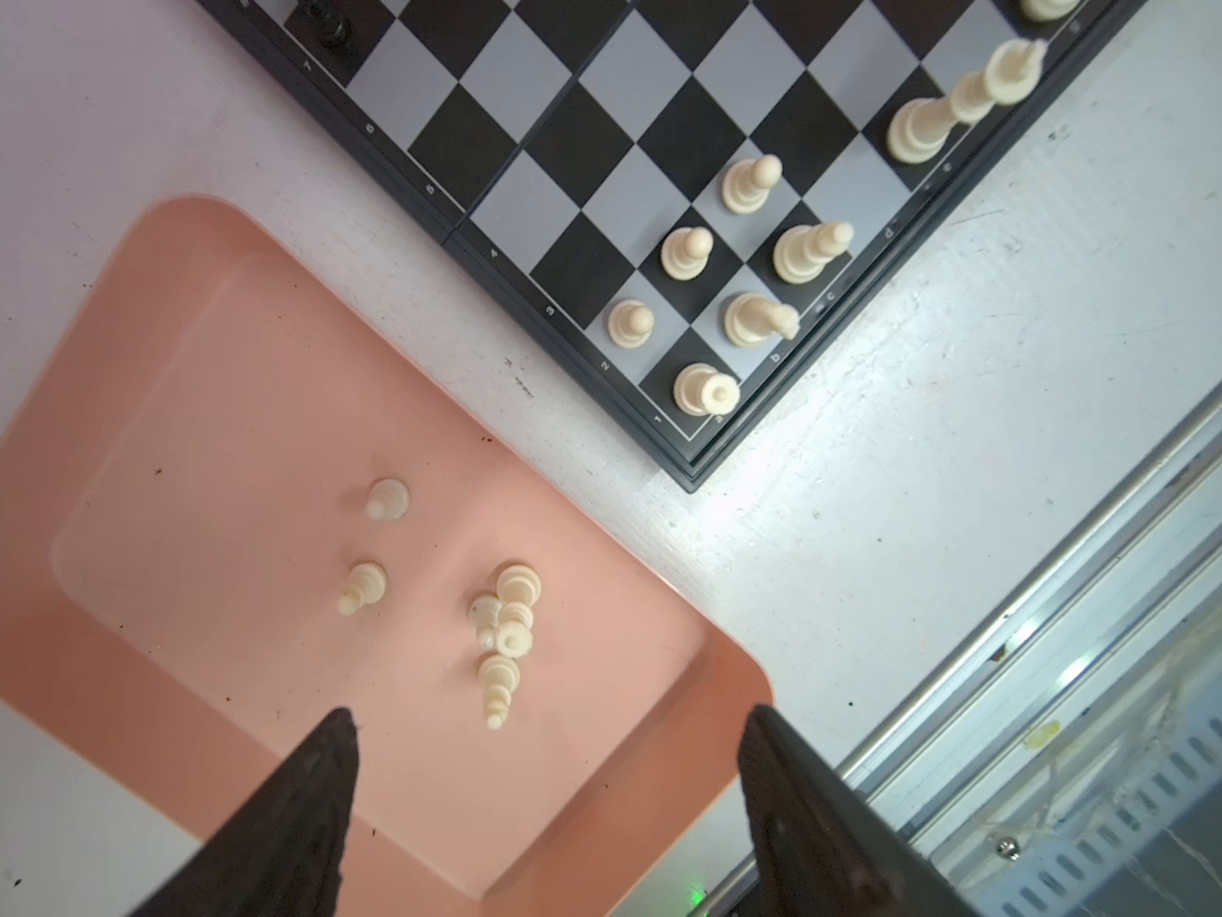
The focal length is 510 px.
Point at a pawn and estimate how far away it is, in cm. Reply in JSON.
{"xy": [752, 176], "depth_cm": 16.1}
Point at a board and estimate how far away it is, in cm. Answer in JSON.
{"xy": [554, 125], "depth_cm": 17.5}
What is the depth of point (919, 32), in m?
0.17
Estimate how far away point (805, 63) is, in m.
0.17
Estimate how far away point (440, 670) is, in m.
0.23
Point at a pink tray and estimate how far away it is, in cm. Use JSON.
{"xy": [156, 536], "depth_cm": 21.7}
